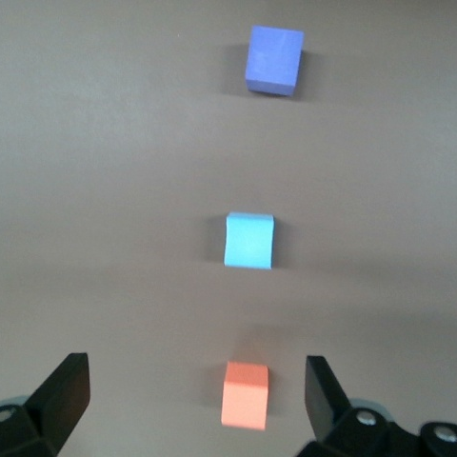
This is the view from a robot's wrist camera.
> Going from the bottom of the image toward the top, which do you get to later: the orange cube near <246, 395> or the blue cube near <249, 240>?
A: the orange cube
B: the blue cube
B
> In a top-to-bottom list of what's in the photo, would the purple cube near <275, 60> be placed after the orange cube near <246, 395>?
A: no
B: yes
A
